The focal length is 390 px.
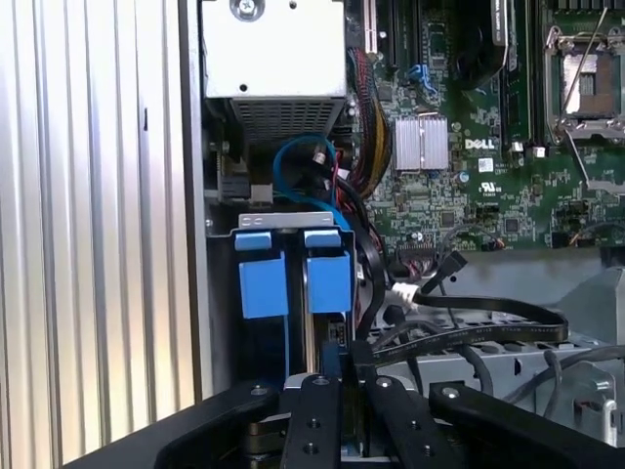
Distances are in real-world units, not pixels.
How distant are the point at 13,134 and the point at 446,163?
35.5 centimetres

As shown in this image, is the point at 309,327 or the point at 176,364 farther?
the point at 176,364

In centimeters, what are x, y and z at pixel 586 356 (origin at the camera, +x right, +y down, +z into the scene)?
(15.6, 6.7, 21.8)

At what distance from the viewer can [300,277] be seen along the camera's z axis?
0.619ft

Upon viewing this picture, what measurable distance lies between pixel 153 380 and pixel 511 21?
38.1 cm

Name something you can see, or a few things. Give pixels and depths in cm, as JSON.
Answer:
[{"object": "motherboard", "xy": [468, 176], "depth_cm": 32.3}, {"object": "disk", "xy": [328, 284], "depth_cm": 18.1}]

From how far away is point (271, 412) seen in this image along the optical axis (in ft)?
0.347

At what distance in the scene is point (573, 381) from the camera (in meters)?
0.215

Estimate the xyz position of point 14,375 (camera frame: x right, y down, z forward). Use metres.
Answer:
(-0.246, 0.113, 0.315)

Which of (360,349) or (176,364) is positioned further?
(176,364)

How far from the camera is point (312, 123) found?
0.689 feet

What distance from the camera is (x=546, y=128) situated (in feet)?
1.072

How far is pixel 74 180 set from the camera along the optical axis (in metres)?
0.317

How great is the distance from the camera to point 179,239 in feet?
1.070

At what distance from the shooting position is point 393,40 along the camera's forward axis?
30.9cm

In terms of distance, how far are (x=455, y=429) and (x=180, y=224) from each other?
279 mm

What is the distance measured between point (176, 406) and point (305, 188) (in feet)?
0.723
